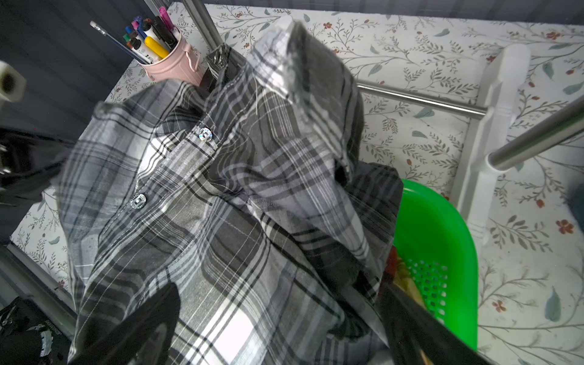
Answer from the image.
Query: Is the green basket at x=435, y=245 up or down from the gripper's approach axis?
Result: down
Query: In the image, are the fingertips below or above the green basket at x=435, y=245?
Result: below
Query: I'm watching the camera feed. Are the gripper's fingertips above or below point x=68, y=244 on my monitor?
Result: below
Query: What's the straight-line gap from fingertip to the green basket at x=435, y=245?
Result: 0.197 metres
